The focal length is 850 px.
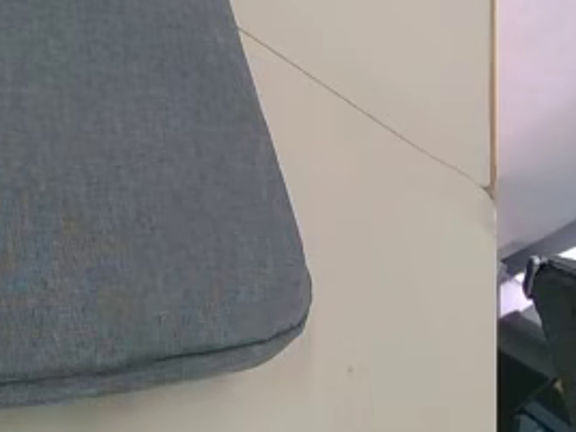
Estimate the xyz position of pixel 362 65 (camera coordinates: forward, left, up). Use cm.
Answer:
(34.1, -2.8, 5.9)

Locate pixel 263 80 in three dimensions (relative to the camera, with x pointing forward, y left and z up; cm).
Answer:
(28.8, 0.9, 4.6)

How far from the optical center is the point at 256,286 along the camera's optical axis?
236 millimetres

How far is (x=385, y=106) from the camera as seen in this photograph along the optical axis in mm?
338

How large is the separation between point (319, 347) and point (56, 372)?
0.088 meters

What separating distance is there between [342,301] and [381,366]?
0.89 inches

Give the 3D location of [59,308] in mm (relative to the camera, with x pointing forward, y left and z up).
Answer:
(188, 52, -21)

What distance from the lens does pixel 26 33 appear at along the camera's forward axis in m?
0.216

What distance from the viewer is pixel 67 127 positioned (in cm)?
21.2

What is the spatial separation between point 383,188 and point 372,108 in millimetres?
38

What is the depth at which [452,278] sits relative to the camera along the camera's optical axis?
12.35 inches

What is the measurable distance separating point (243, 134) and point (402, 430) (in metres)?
0.101

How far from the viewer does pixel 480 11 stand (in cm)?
43.1

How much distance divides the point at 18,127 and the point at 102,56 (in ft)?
0.135

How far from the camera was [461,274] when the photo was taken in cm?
31.8

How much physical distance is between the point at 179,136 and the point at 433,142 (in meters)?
0.141

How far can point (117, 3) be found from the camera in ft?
0.808

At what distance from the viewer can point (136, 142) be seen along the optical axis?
22.6cm
